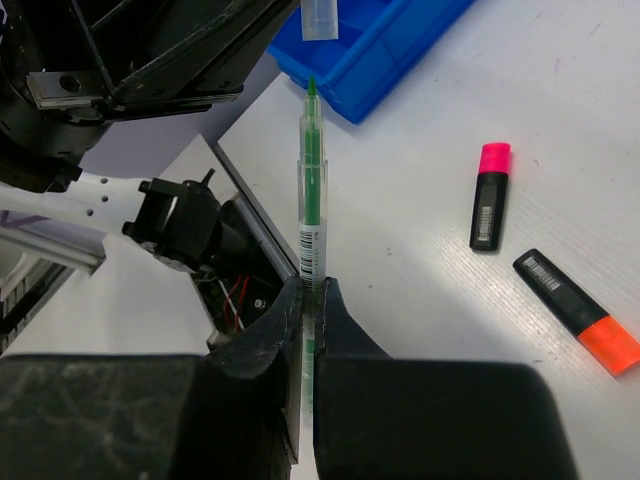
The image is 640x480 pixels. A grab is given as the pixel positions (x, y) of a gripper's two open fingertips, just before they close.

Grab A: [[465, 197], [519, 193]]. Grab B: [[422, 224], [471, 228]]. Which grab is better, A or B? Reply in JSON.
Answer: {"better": "A", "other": "finger_hits_object"}

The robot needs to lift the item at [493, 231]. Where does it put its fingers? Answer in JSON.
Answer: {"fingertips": [[466, 198], [519, 198]]}

